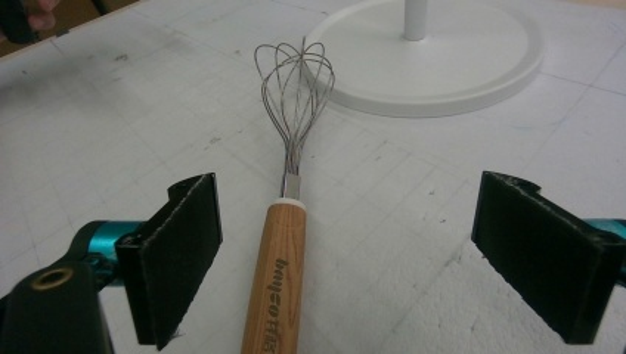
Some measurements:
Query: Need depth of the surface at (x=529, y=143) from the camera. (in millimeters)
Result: 198 mm
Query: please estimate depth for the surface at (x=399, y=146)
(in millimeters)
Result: 214 mm
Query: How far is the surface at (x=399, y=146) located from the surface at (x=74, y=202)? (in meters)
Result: 0.233 m
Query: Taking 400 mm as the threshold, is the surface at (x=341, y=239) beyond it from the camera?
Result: nope
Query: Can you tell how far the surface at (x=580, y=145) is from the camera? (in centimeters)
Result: 19.0 cm
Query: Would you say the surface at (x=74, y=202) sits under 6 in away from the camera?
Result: nope
